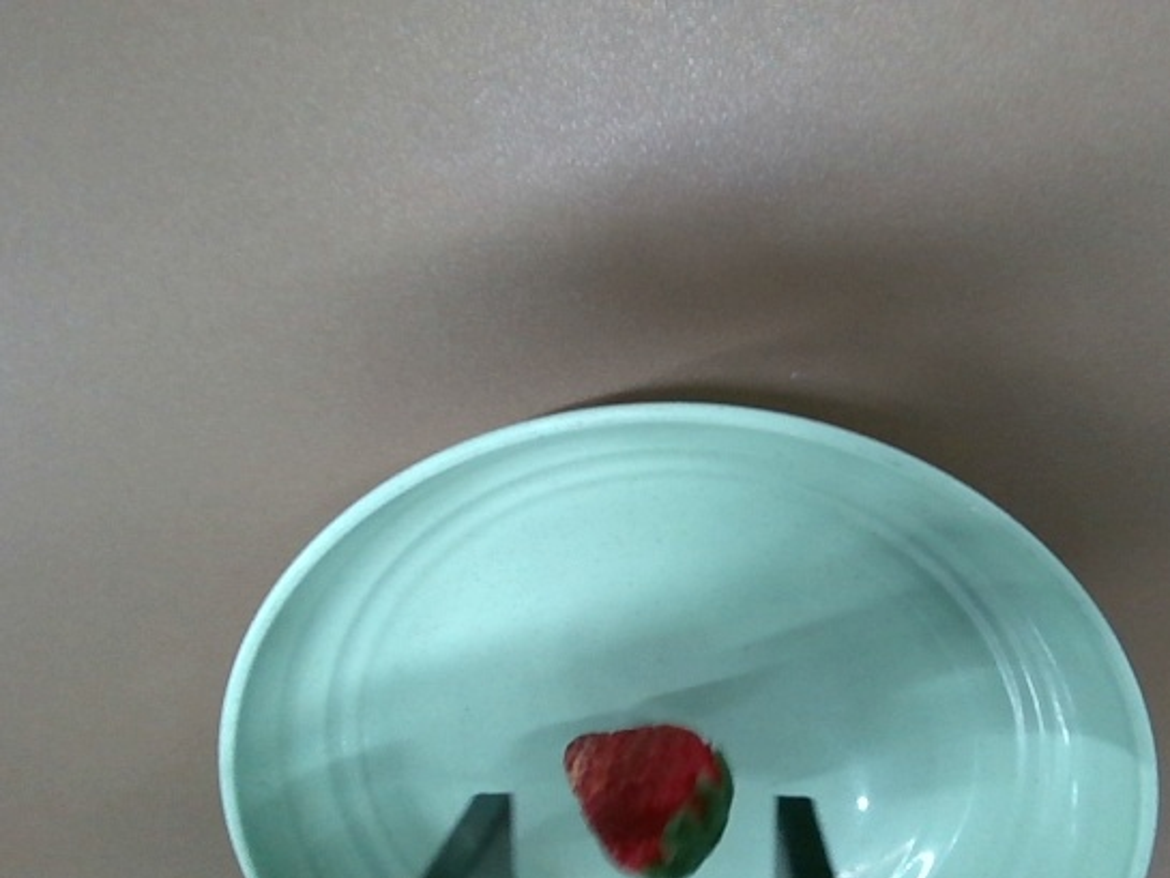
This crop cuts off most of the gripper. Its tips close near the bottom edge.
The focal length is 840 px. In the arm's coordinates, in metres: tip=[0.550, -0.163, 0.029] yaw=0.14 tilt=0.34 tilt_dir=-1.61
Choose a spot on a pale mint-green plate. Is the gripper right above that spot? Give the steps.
Pale mint-green plate: pixel (765, 580)
Spot straight below the gripper: (641, 839)
Gap right in the picture ≈ 0.025 m
Gap up in the picture ≈ 0.040 m
Picture right, in the arm's axes = (cos(yaw), sin(yaw)) = (cos(0.14), sin(0.14)) = (0.990, 0.140)
Picture up, in the arm's axes = (-sin(yaw), cos(yaw)) = (-0.140, 0.990)
Move = gap right × picture right + gap up × picture up = 0.025 × (0.990, 0.140) + 0.040 × (-0.140, 0.990) = (0.019, 0.043) m
Goal = tip + move = (0.550, -0.163) + (0.019, 0.043) = (0.569, -0.120) m
Length of the move = √(0.019² + 0.043²) = 0.047 m
Lined up (within 0.02 m)? 0.047 ≥ 0.02, so no
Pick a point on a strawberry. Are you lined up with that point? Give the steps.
Strawberry: pixel (651, 784)
Spot straight below the gripper: (641, 839)
Gap right in the picture ≈ 0.003 m
Gap up in the picture ≈ 0.011 m
Picture right, in the arm's axes = (cos(yaw), sin(yaw)) = (cos(0.14), sin(0.14)) = (0.990, 0.140)
Picture up, in the arm's axes = (-sin(yaw), cos(yaw)) = (-0.140, 0.990)
Move = gap right × picture right + gap up × picture up = 0.003 × (0.990, 0.140) + 0.011 × (-0.140, 0.990) = (0.001, 0.011) m
Goal = tip + move = (0.550, -0.163) + (0.001, 0.011) = (0.551, -0.152) m
Length of the move = √(0.001² + 0.011²) = 0.011 m
Lined up (within 0.02 m)? 0.011 < 0.02, so yes
